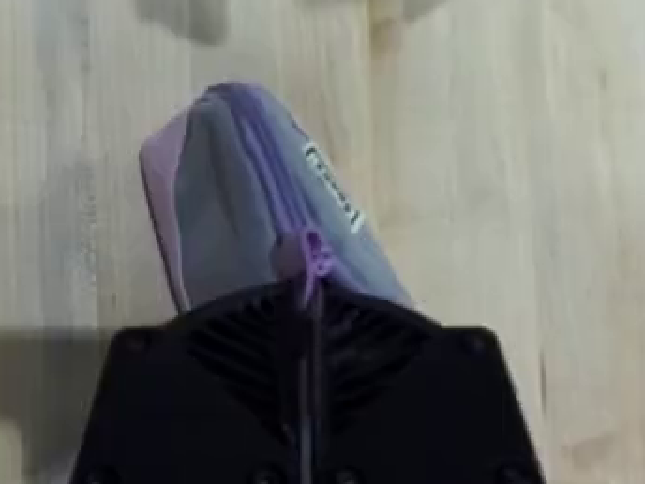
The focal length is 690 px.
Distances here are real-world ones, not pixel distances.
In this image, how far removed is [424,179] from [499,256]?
59 millimetres

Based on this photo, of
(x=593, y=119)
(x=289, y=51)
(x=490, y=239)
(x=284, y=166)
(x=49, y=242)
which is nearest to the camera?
(x=284, y=166)

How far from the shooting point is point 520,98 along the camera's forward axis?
380 millimetres

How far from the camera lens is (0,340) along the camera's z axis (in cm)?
28.2

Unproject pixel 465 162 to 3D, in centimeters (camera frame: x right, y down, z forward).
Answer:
(7.5, -4.2, 36.5)

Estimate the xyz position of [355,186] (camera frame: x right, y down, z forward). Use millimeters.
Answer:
(16, -28, 343)

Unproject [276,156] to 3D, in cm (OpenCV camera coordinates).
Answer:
(-1.6, -2.9, 23.3)

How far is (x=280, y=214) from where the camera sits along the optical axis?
0.747ft

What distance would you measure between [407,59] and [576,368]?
19.1cm

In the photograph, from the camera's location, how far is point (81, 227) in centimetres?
29.6

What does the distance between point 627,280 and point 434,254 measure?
12.4cm

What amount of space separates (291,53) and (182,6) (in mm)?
56

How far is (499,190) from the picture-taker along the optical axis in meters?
0.371

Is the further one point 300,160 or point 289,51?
point 289,51

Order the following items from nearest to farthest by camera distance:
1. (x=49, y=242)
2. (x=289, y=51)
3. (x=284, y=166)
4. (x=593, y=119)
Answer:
1. (x=284, y=166)
2. (x=49, y=242)
3. (x=289, y=51)
4. (x=593, y=119)

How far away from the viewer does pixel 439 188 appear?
0.359 meters

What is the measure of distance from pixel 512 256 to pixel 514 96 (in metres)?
0.088

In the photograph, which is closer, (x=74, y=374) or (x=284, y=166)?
(x=284, y=166)

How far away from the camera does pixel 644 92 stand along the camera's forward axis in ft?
1.347

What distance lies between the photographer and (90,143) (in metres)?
0.300

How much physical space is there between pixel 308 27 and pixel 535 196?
0.501ft

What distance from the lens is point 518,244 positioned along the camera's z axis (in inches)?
14.69

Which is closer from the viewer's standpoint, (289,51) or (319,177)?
(319,177)
